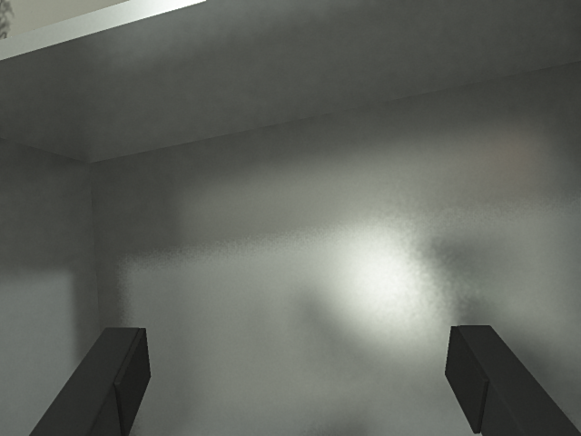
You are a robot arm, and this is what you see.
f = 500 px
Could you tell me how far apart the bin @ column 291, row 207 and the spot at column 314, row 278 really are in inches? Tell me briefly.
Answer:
Estimated: 0.8 inches.
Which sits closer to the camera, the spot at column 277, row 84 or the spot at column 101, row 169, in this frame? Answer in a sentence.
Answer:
That would be the spot at column 277, row 84.
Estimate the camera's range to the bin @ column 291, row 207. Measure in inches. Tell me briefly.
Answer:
About 5.7 inches.
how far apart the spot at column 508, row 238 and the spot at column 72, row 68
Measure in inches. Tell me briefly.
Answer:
Just about 4.3 inches.
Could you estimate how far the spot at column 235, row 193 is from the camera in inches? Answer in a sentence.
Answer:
I'd say 5.9 inches.
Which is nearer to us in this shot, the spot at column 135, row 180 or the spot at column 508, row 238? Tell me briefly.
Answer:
The spot at column 508, row 238, I think.
